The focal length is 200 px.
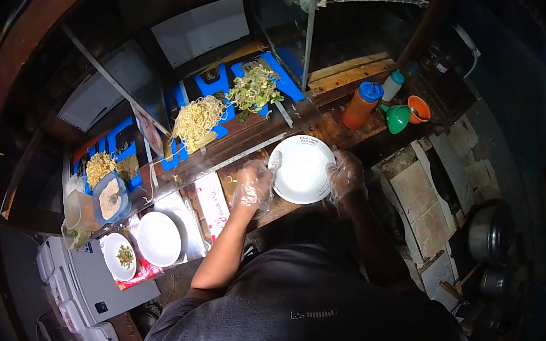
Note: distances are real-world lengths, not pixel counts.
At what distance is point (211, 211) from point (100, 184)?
34.1 cm

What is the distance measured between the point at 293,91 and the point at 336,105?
0.20 meters

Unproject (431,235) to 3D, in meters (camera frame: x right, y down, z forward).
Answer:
(0.818, 0.326, 0.766)

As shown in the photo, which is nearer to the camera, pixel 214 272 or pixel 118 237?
pixel 214 272

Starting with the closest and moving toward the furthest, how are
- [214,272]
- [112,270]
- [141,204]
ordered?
[214,272] < [141,204] < [112,270]

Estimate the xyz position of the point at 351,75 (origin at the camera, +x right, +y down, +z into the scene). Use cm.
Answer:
(23.5, -28.7, 52.9)

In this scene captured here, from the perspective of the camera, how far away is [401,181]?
864 millimetres

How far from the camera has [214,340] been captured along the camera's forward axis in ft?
0.50

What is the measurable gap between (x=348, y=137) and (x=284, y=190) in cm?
29.3

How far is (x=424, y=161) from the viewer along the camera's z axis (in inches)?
34.91

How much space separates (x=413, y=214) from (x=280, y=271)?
0.85 metres

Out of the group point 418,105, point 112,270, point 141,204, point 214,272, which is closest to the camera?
point 214,272

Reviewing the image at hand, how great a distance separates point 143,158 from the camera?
47.4 centimetres

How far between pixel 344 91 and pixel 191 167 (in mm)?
483

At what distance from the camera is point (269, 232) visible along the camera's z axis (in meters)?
1.38

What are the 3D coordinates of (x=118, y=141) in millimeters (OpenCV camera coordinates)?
(-482, -96, 494)

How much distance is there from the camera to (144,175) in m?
0.46

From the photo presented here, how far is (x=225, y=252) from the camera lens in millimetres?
377

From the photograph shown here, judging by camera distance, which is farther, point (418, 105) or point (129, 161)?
point (418, 105)

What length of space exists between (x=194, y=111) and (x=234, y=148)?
135 mm

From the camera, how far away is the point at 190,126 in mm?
447

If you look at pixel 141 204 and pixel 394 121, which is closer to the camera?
pixel 141 204

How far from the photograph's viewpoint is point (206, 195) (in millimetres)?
559
